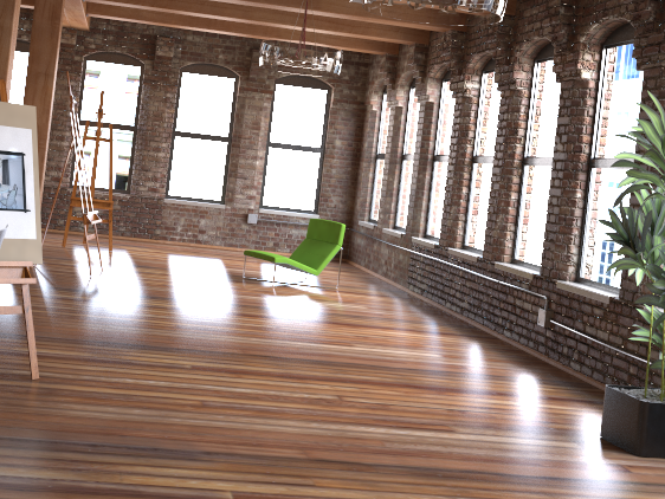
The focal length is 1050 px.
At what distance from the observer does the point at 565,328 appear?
8.67 metres

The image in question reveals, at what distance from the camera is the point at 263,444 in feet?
17.3

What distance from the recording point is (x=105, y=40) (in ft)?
51.0

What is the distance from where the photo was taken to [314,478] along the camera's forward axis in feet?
15.8

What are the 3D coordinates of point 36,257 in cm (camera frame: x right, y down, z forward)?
(-173, 5, 606)

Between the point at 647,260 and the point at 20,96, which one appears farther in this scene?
the point at 20,96

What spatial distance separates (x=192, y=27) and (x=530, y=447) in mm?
9564

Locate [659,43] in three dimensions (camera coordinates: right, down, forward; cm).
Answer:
(233, -147, 749)

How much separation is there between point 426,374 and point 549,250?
6.83 feet

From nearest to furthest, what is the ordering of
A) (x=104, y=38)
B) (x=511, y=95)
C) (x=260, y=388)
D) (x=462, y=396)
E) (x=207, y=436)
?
(x=207, y=436), (x=260, y=388), (x=462, y=396), (x=511, y=95), (x=104, y=38)

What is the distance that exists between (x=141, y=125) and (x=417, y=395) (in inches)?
394

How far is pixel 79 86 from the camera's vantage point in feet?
51.4

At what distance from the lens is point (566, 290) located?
8.75m

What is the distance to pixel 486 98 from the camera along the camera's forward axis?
38.0 ft

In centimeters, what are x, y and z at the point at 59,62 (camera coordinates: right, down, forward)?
(-411, -282, 1545)

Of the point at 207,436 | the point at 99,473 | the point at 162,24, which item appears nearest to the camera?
the point at 99,473

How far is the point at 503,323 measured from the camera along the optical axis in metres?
10.0

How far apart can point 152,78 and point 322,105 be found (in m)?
2.74

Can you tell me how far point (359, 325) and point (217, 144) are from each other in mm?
7197

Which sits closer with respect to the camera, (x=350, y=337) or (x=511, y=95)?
(x=350, y=337)

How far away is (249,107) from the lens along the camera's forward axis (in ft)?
53.0

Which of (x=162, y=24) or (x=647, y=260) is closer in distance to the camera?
(x=647, y=260)

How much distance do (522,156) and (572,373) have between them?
2619 mm
